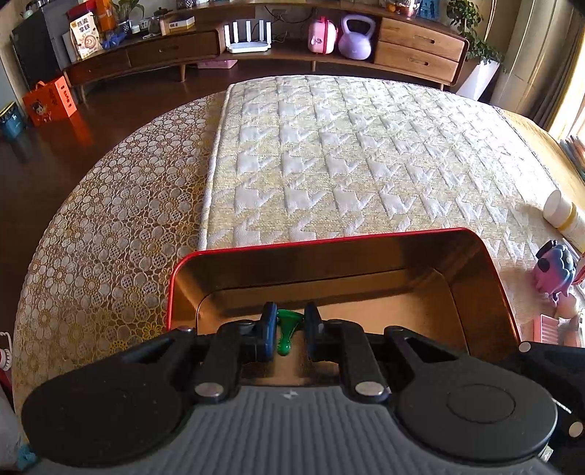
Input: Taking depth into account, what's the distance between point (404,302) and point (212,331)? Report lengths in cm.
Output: Straight line: 13.1 centimeters.
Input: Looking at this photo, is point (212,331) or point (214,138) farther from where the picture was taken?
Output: I'd go with point (214,138).
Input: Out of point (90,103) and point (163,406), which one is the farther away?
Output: point (90,103)
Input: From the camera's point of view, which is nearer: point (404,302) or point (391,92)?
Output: Point (404,302) is in front.
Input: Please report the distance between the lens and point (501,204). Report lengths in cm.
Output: It's 24.2 centimeters away.
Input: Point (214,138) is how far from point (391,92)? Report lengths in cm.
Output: I get 27.2 centimeters.
